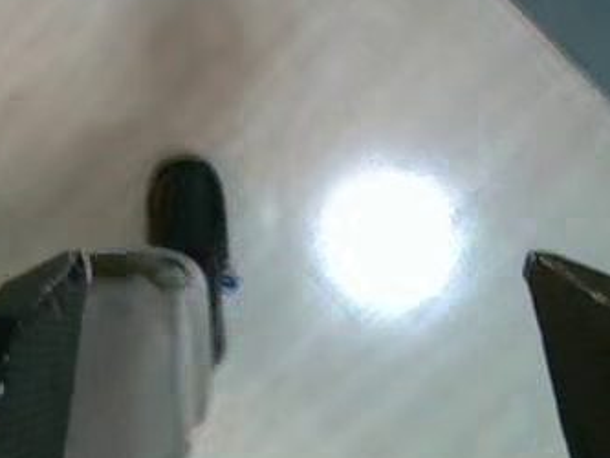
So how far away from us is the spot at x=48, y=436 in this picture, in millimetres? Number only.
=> 93
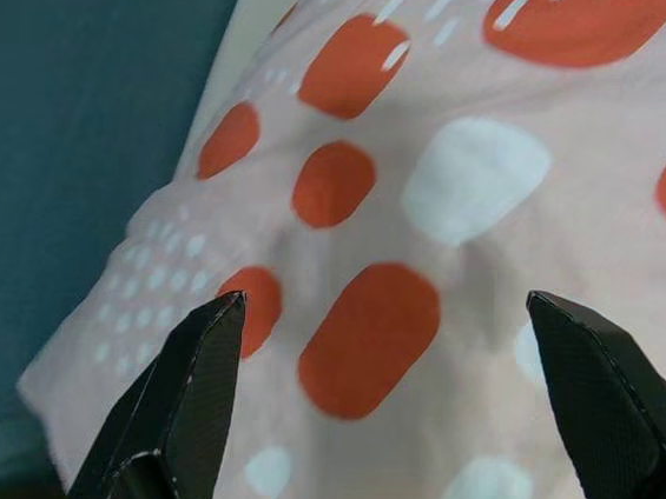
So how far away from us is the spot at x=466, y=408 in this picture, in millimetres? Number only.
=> 154
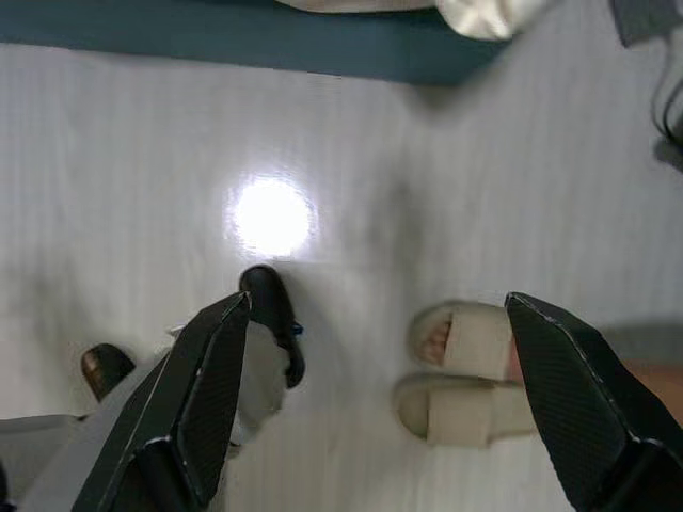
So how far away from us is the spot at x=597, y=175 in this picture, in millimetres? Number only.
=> 682
